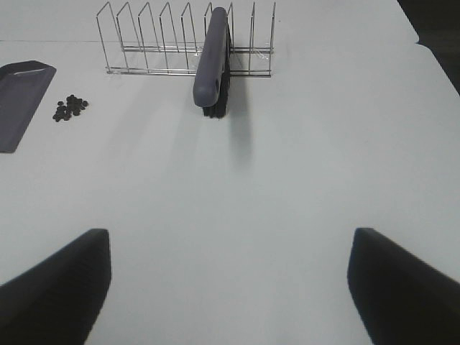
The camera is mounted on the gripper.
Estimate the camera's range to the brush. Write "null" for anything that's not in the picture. Around 450 millimetres.
